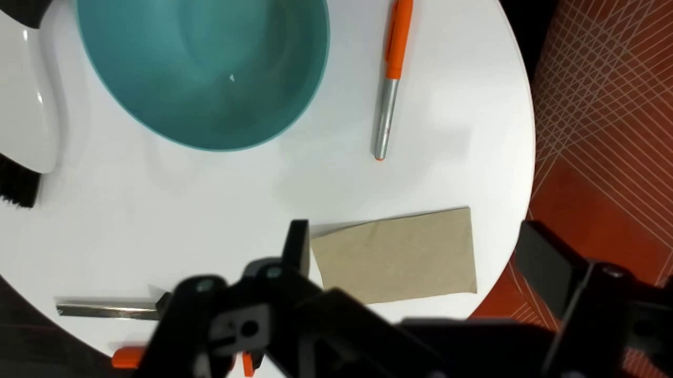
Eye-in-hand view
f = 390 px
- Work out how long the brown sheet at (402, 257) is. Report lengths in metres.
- approx. 0.169 metres
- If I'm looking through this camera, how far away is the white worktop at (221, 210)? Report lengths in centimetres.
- approx. 40.0 centimetres
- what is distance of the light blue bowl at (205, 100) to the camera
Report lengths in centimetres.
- approx. 32.3 centimetres
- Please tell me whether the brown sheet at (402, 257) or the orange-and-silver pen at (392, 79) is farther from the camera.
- the brown sheet
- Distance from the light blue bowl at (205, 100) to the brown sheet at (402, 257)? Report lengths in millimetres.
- approx. 253 millimetres
